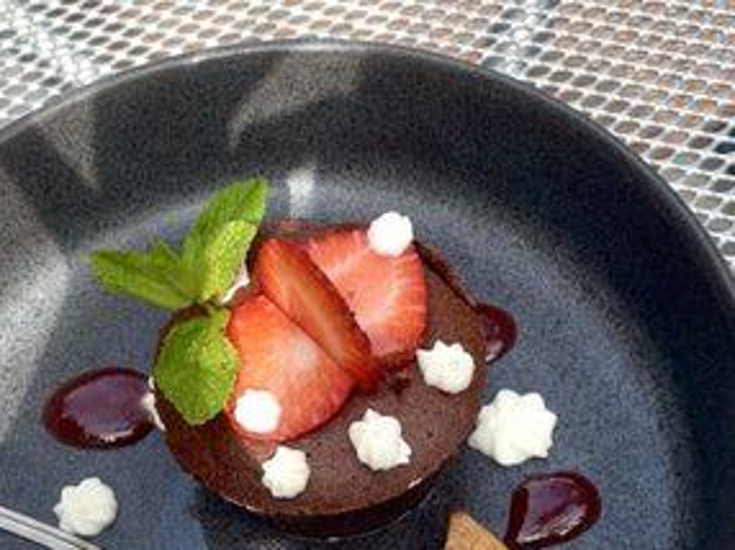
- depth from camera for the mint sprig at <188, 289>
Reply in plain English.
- I'd estimate 49cm.
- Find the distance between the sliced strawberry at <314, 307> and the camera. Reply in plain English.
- Roughly 48cm.
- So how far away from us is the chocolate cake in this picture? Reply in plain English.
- I'd estimate 49cm.
